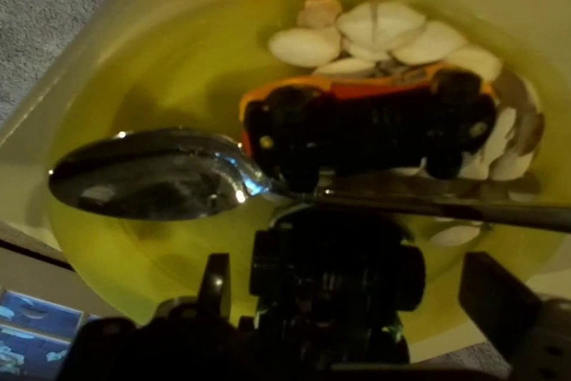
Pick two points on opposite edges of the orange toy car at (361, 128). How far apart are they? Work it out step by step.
Real span: about 7.1 cm
Edge pixels: (242, 140), (496, 116)
Span in pixels = sqrt((496 - 242)^2 + (140 - 116)^2) = 255 px
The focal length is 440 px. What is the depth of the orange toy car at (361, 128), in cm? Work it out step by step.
Depth = focal length * real span / span in pixels = 440 * 7.1 / 255 = 12.3 cm
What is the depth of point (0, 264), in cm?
198.6
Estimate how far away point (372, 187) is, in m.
0.144
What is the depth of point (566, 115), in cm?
13.3
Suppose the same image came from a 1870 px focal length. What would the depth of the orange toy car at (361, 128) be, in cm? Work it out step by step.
Depth = focal length * real span / span in pixels = 1870 * 7.1 / 255 = 52.1 cm
